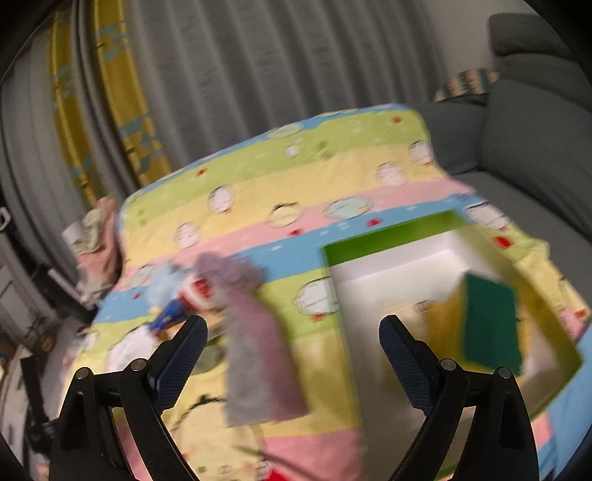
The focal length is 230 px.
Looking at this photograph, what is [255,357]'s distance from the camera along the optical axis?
10.02 inches

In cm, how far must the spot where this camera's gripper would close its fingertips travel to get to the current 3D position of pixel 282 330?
17.1

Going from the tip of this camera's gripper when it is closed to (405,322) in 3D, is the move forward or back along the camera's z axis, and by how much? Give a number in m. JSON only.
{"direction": "forward", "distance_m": 0.063}

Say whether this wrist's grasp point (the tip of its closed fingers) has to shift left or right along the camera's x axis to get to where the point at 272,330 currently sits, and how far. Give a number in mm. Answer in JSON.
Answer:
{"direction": "left", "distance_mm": 26}

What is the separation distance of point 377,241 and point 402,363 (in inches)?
8.75

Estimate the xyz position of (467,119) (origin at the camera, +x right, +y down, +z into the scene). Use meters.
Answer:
(0.599, -0.463, 0.516)

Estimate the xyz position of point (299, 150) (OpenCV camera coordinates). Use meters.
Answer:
(0.014, -0.271, 0.558)

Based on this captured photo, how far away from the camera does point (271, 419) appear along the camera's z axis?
18.3 cm

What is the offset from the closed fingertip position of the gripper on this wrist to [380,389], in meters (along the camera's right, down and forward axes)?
(0.083, 0.096, 0.053)

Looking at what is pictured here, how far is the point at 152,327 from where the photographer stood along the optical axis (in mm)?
290

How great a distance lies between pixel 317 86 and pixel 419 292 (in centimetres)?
96.4

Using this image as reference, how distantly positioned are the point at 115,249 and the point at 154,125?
61.0cm

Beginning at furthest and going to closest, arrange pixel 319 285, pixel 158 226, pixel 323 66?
pixel 323 66
pixel 158 226
pixel 319 285

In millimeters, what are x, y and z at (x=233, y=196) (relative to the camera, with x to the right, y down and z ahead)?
(-158, -149, 571)

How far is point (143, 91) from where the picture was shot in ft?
2.193

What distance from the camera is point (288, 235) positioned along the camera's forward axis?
18.64 inches

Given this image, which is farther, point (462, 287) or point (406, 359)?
point (462, 287)

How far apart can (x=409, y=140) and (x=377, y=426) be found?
641mm

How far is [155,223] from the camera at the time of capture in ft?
1.928

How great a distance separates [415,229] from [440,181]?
1.129ft

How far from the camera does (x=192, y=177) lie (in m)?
0.576

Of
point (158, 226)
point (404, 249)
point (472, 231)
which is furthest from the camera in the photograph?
point (158, 226)

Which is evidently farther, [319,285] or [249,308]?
[319,285]

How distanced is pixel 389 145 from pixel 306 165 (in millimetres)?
230

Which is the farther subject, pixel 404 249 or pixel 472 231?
pixel 404 249

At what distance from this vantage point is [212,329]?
0.288m

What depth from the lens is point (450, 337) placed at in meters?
0.141
